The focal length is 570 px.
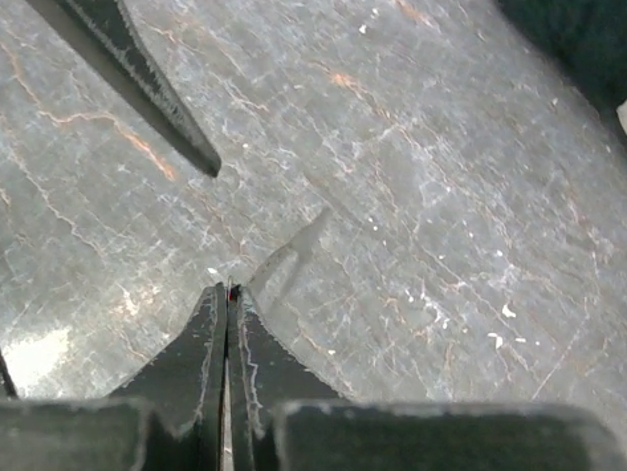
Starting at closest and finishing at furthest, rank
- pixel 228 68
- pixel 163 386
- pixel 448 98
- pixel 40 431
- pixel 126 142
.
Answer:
pixel 40 431 < pixel 163 386 < pixel 126 142 < pixel 228 68 < pixel 448 98

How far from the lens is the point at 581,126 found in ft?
1.731

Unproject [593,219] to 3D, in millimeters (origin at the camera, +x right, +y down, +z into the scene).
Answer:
(225, -13, 501)

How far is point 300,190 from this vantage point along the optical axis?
45.7 centimetres

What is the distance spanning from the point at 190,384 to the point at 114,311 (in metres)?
0.344

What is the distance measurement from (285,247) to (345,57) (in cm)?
18.1

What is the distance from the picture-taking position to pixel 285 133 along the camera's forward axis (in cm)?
47.0

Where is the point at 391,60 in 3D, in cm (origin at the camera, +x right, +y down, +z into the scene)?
(6.6, -15.2, 51.1)

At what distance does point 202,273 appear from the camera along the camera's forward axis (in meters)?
0.421

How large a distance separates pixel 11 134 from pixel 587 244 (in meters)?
0.468

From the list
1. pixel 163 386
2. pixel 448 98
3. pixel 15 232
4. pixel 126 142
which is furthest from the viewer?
pixel 448 98

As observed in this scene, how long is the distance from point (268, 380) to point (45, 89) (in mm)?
436

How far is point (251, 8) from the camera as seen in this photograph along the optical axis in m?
0.501

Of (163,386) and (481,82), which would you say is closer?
(163,386)

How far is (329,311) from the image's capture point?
17.02 inches

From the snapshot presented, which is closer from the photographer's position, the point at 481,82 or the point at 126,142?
the point at 126,142

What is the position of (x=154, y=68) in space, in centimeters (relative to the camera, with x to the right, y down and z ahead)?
(-3.6, -3.7, 12.4)

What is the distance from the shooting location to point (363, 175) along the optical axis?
0.472m

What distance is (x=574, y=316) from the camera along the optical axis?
47.1cm

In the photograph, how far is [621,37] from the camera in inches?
17.27

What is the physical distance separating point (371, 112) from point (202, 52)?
152mm

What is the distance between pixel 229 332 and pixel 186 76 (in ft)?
1.313

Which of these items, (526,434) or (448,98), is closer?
(526,434)
